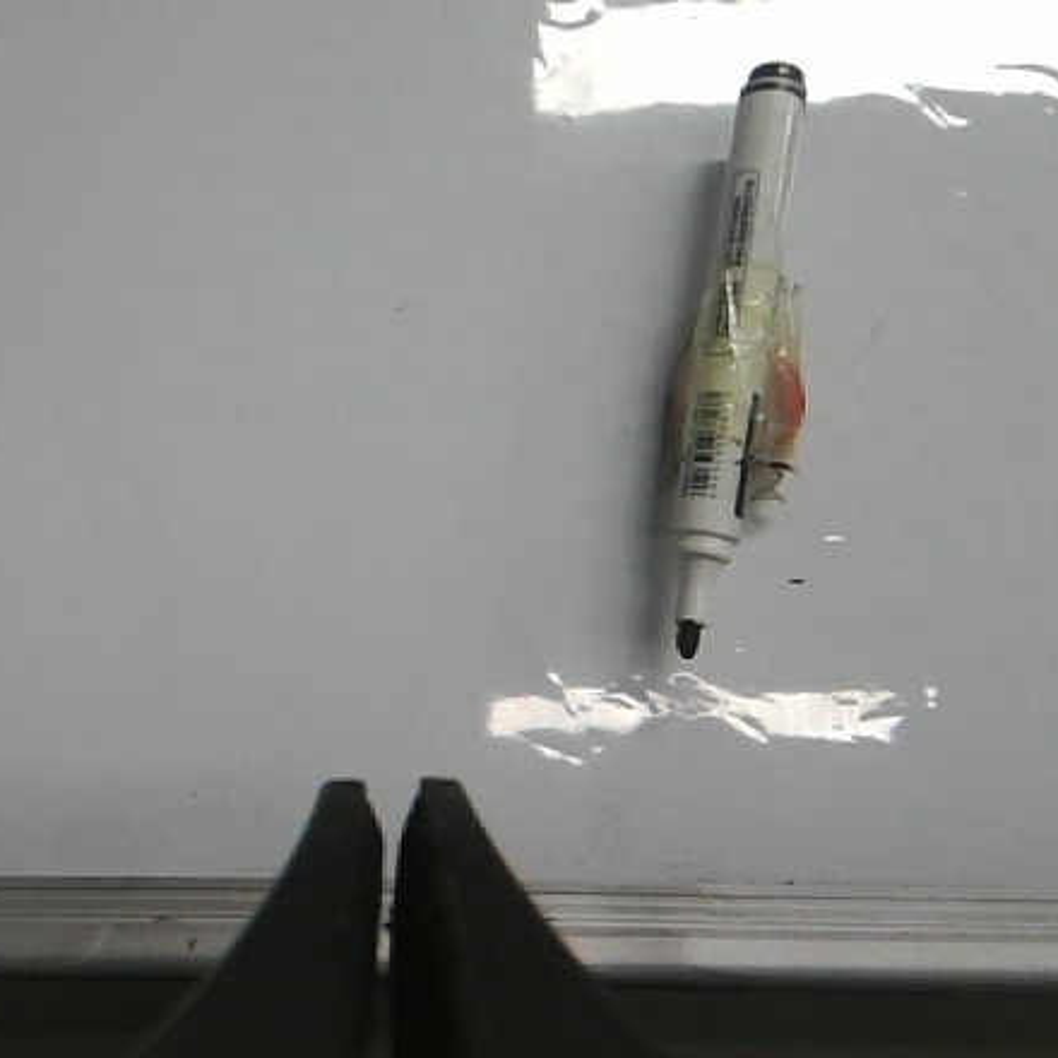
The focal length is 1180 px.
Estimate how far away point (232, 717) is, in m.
0.26
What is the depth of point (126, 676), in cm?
26.5
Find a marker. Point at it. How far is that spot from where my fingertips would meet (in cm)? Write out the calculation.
Where the fingertips would meet: pixel (386, 866), depth ≈ 11.6 cm
Marker: pixel (739, 397), depth ≈ 24.7 cm
Ahead = object depth - fingertip depth = 24.7 - 11.6 = 13.1 cm
Right of the fingertips ≈ 7.3 cm
Down from the fingertips ≈ -6.0 cm
Total distance = sqrt(ahead^2 + right^2 + down^2) = sqrt(13.1^2 + 7.3^2 + (-6.0)^2) = 16.2 cm
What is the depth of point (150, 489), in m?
0.27
